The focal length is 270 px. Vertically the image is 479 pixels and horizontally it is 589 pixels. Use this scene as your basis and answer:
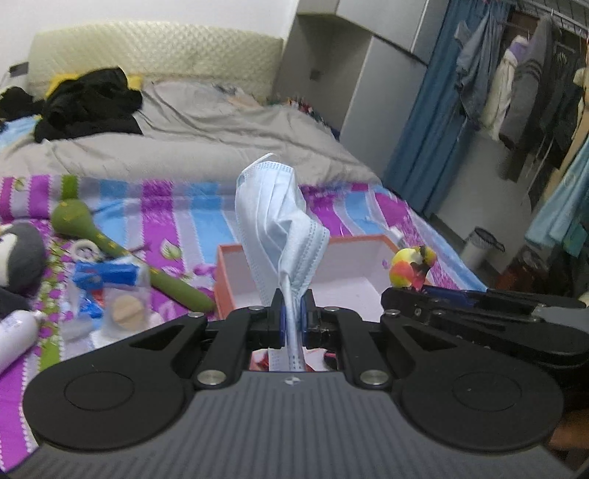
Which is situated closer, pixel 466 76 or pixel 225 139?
pixel 225 139

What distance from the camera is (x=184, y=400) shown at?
0.049 m

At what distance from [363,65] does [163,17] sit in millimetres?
1428

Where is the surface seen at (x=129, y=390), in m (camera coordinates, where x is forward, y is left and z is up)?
(0.048, 0.038, -0.037)

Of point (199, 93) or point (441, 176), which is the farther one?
point (441, 176)

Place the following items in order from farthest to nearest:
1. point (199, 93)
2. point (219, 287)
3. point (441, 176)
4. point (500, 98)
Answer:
point (441, 176), point (500, 98), point (199, 93), point (219, 287)

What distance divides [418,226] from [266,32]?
178.4 cm

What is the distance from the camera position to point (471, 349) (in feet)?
0.209

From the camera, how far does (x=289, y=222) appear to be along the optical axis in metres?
0.158

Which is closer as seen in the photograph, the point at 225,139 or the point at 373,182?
the point at 225,139

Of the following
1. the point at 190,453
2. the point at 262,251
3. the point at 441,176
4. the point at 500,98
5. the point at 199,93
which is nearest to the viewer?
the point at 190,453

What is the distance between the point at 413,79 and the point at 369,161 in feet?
2.796

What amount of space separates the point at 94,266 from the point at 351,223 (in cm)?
65.0

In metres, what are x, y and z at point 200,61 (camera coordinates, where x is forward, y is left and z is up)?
(1.510, 0.623, 1.134)

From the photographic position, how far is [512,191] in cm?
162.5

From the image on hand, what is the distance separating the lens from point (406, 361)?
0.067 meters

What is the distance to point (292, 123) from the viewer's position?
118.3cm

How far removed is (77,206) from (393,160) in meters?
2.493

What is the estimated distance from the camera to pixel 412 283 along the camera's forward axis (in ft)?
0.591

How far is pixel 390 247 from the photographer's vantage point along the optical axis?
0.533 metres

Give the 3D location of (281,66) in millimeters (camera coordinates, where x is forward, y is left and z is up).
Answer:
(1828, 94, 1249)

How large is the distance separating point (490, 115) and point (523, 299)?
5.243ft

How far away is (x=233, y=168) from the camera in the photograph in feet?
2.342
